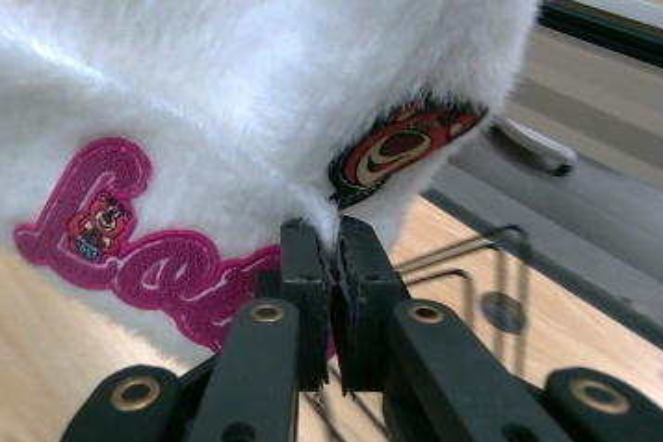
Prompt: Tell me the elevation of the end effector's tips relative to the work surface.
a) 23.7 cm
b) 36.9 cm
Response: a) 23.7 cm

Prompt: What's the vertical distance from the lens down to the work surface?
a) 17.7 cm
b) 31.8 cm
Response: b) 31.8 cm

